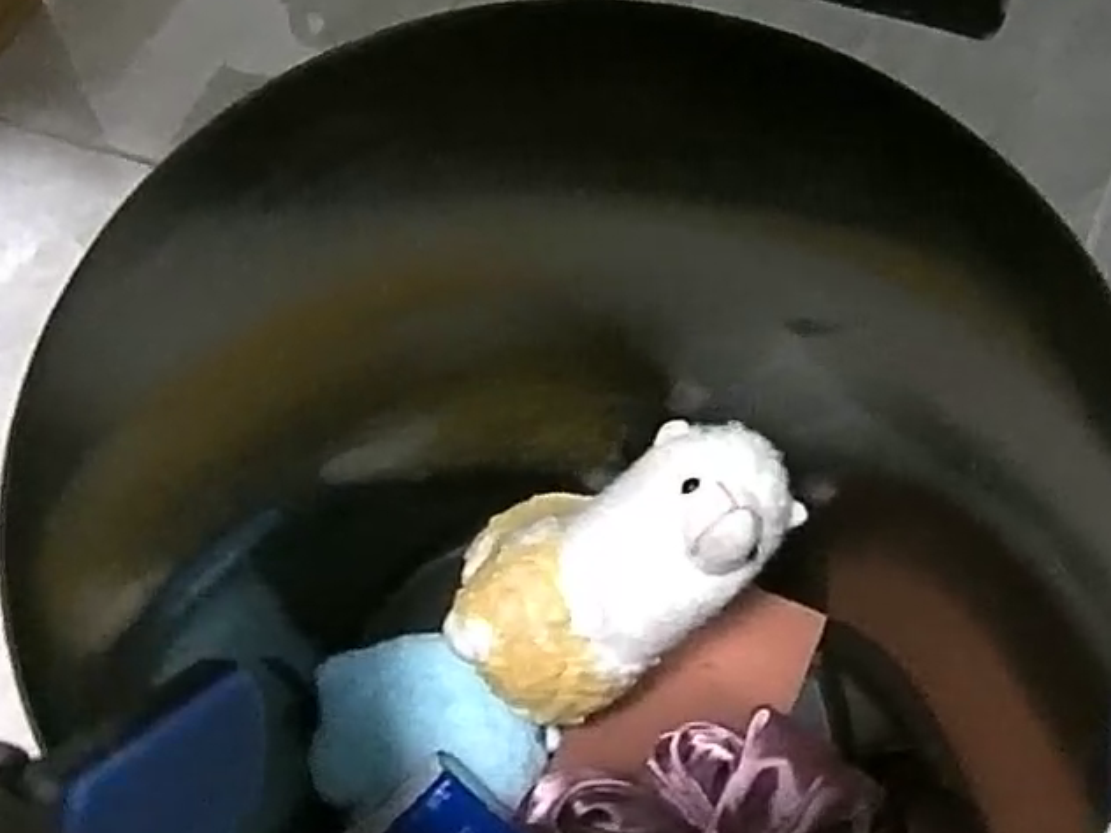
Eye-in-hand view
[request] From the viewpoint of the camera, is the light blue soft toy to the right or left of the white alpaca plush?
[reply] Left.
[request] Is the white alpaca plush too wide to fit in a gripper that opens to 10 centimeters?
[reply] No.
